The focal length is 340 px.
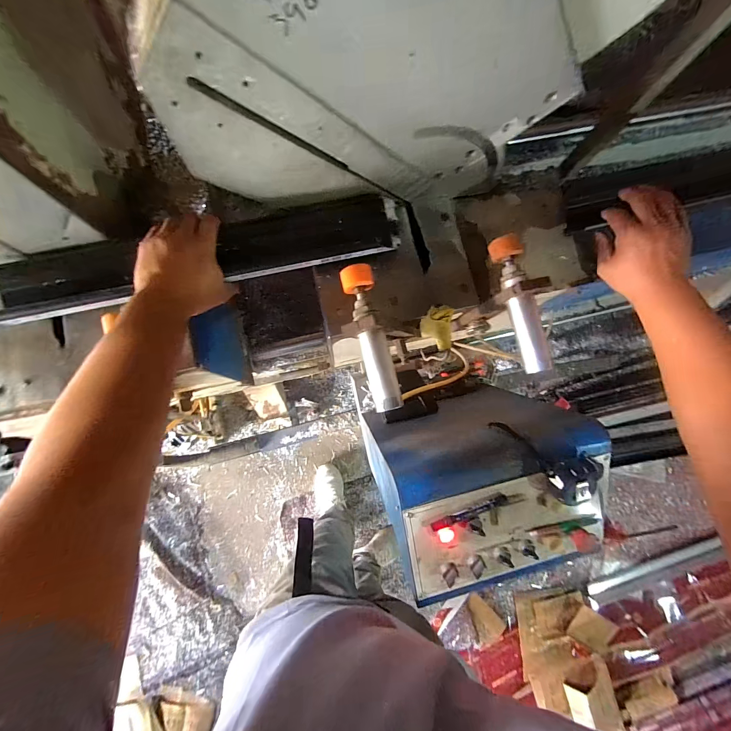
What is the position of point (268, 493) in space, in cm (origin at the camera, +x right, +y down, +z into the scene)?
(-39.4, 51.8, 138.6)

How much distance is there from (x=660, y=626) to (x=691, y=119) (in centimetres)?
195.6

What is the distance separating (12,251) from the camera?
428 mm

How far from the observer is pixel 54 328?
474 mm

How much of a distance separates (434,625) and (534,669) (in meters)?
0.419

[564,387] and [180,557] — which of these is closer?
[180,557]

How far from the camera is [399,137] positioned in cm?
39.8

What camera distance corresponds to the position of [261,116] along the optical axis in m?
0.325

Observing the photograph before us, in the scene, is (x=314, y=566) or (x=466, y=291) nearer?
(x=466, y=291)

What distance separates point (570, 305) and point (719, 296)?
1071 mm

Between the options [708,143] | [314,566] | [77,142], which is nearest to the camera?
[77,142]

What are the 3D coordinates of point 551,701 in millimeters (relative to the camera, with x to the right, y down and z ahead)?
(707, 1278, 1299)

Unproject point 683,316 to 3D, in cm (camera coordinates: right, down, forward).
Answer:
(34.9, -5.3, 37.5)

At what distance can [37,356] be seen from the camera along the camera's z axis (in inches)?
18.85

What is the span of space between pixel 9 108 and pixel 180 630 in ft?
5.354

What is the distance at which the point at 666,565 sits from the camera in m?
1.440

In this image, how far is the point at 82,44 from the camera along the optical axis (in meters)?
0.472

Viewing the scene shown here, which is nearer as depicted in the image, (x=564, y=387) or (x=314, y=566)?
(x=314, y=566)

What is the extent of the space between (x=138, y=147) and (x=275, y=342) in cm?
47.1

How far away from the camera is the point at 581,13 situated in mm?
320

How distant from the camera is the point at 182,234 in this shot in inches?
16.32

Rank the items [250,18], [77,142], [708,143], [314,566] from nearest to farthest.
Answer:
[250,18] → [77,142] → [314,566] → [708,143]

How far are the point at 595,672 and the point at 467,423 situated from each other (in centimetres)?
146.5
